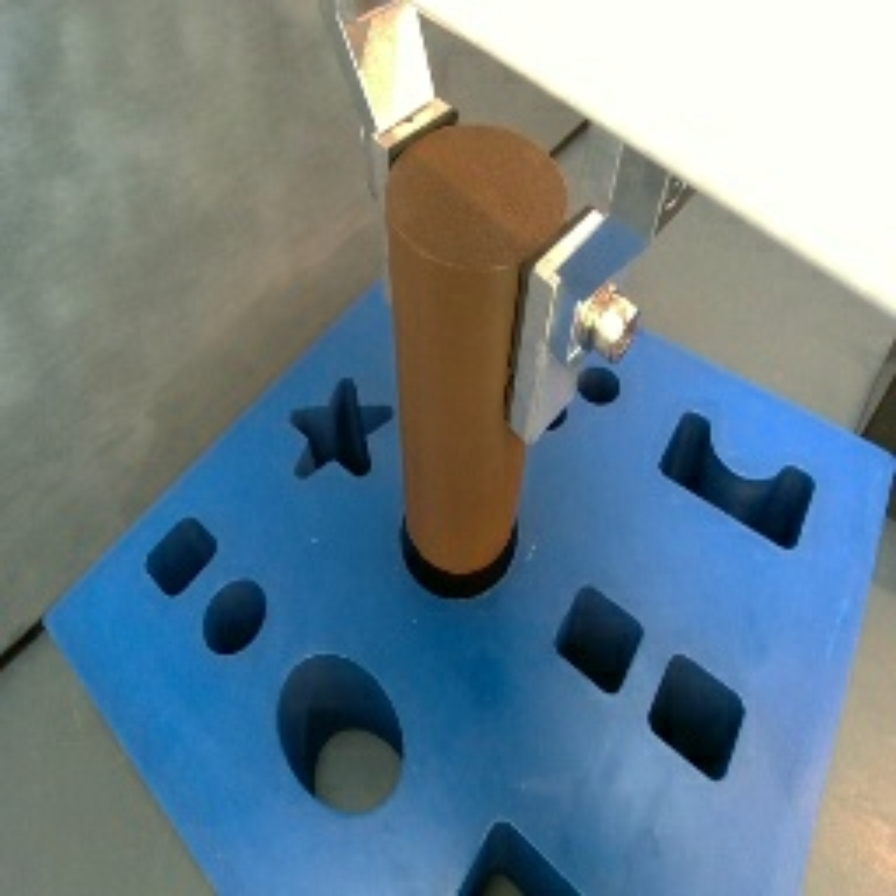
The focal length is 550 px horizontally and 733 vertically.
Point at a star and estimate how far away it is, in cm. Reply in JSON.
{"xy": [337, 428], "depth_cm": 25.4}
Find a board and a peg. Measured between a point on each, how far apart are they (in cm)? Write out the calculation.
Board: at (824, 614), depth ≈ 17.8 cm
Peg: at (474, 351), depth ≈ 12.5 cm
Gap in the image plane ≈ 13.2 cm
Depth gap = 17.8 − 12.5 = 5.3 cm
Distance = √(gap in the image plane² + depth gap²) = √(13.2² + 5.3²) = 14.2 cm
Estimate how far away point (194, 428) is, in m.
0.291
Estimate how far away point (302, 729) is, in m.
0.195
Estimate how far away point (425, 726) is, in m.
0.168
